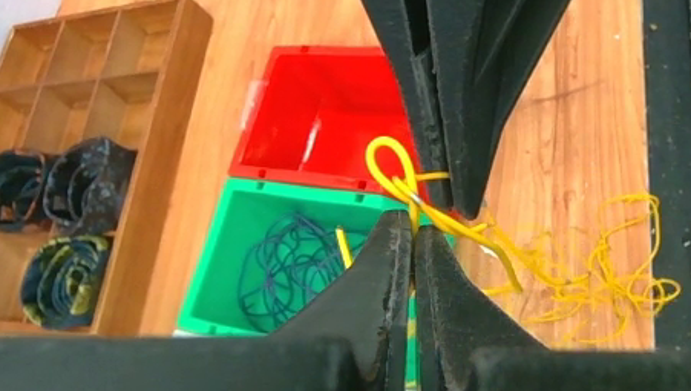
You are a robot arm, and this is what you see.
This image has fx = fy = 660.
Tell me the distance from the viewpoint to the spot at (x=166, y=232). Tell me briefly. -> 25.8 in from the camera.
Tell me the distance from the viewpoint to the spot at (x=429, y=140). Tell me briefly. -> 6.7 in from the camera.
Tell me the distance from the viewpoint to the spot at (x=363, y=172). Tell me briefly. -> 22.5 in from the camera.
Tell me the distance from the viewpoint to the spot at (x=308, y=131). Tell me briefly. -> 23.9 in from the camera.
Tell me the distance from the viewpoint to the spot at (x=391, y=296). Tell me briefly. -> 3.9 in from the camera.
